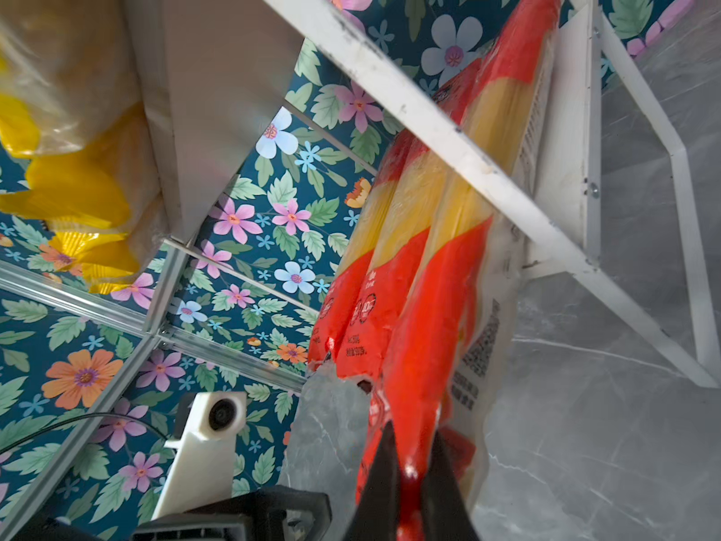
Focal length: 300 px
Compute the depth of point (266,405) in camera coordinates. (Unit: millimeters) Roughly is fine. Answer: 901
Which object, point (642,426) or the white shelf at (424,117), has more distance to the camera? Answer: point (642,426)
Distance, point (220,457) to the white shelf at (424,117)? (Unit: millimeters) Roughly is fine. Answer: 273
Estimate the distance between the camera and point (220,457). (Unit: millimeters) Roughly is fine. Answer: 255
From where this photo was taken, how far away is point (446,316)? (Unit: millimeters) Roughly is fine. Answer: 88
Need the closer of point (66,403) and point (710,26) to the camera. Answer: point (710,26)
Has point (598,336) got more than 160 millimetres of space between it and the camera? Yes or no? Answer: Yes
